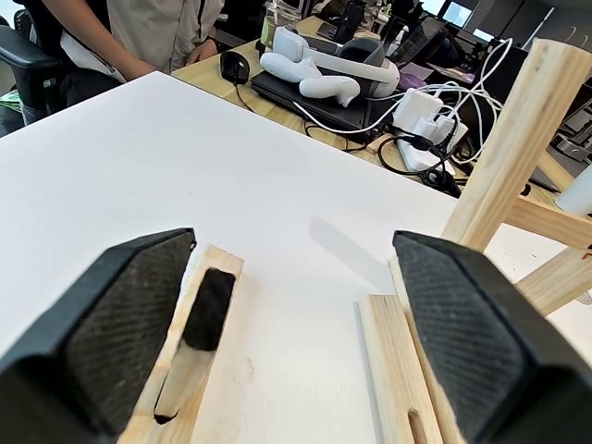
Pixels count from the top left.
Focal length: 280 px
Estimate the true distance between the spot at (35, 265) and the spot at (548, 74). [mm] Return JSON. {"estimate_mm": 348}
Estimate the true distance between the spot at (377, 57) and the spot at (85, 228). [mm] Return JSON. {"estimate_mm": 614}
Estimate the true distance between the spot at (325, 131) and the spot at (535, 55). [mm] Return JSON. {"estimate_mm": 370}
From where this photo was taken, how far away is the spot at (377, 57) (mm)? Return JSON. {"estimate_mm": 589}
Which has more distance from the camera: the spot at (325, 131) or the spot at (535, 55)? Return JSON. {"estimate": "spot at (325, 131)"}
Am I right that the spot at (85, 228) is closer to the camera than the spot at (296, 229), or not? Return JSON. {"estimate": true}
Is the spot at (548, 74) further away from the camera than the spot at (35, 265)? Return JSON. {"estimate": false}
